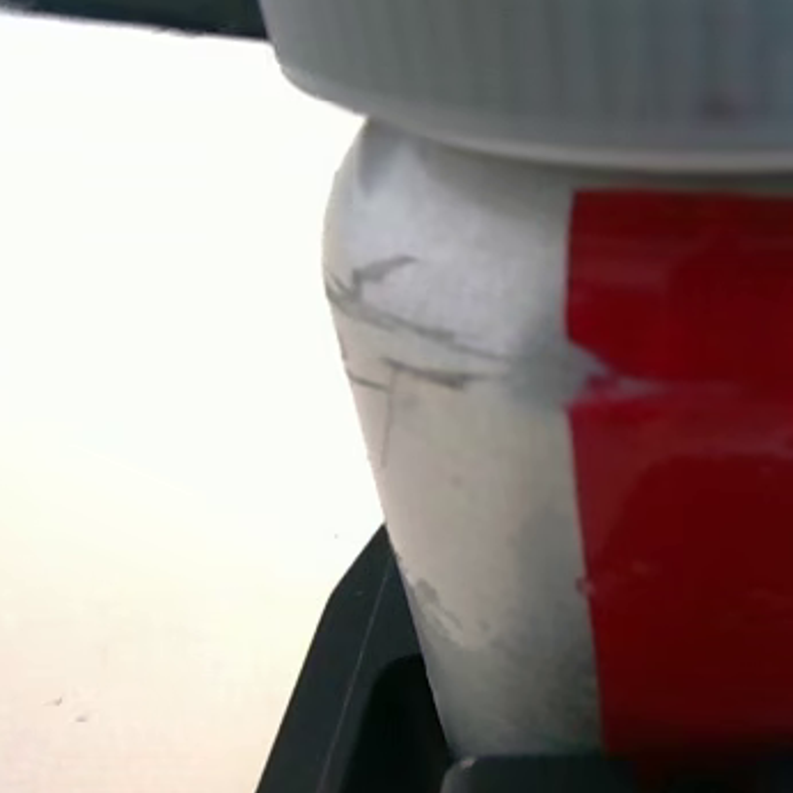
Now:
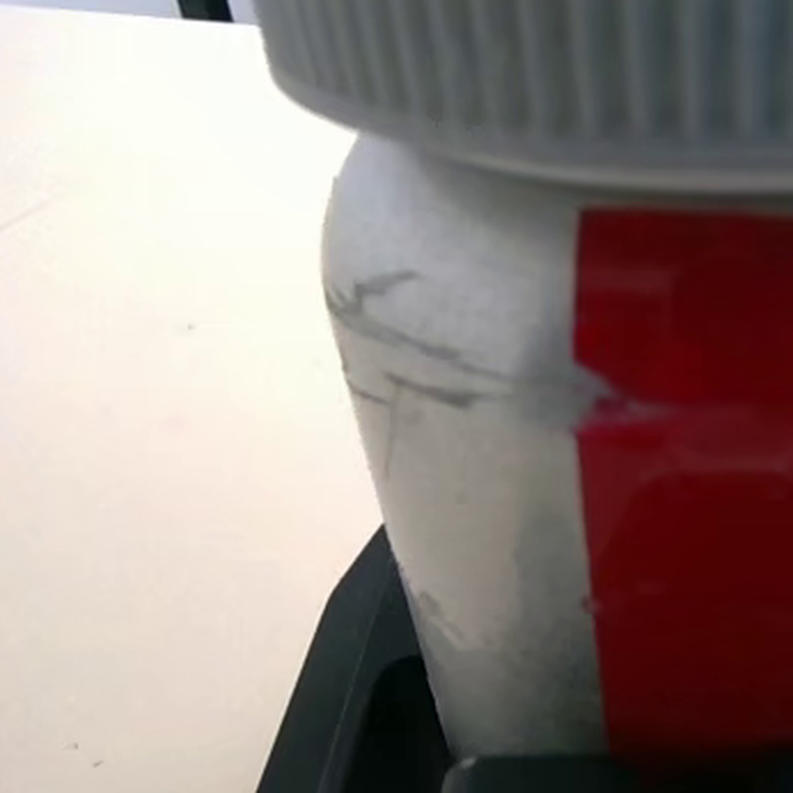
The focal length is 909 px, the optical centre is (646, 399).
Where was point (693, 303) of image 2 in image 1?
moved
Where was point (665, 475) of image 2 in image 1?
moved
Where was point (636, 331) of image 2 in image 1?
moved
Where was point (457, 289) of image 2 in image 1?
moved
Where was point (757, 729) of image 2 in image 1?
moved
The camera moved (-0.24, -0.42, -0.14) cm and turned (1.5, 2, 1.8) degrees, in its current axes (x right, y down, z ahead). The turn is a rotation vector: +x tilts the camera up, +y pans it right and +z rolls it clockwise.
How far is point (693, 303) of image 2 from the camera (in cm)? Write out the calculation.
In image 1: it moved, so can't triangulate
Estimated depth ≈ 5.0 cm
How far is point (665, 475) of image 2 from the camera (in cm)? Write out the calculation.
In image 1: it moved, so can't triangulate
Estimated depth ≈ 5.2 cm
